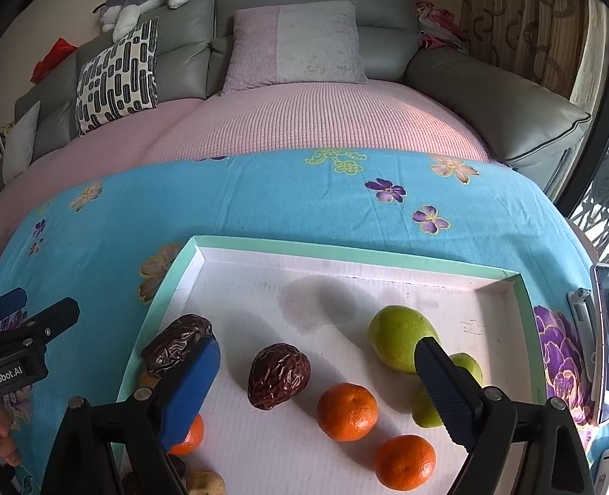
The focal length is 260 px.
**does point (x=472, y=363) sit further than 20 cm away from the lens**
No.

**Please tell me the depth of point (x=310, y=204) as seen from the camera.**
27.7 cm.

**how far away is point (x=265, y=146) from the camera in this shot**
40.6 cm.

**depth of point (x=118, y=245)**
26.1 cm.

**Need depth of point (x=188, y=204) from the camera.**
29.5 cm.

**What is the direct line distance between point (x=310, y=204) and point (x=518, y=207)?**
28.9 cm.

